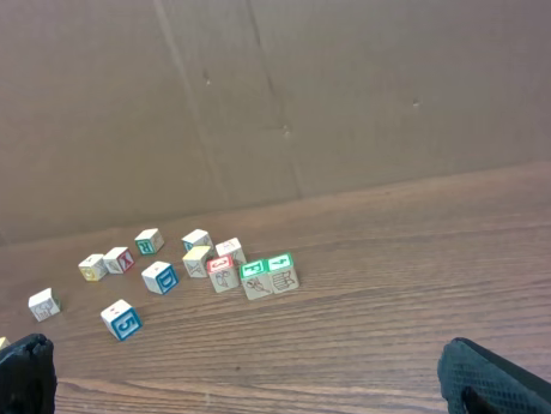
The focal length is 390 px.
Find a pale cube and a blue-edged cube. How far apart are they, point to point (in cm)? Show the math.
Pale cube: pixel (220, 268), depth ≈ 46.5 cm
Blue-edged cube: pixel (120, 317), depth ≈ 44.0 cm
Difference in the image plane ≈ 12.4 cm
Depth difference = 46.5 - 44.0 = 2.5 cm
Total distance = √(difference in the image plane² + depth difference²) = √(12.4² + 2.5²) = 12.6 cm
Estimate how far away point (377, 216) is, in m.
0.523
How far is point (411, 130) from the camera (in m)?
0.556
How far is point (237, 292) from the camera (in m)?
0.464
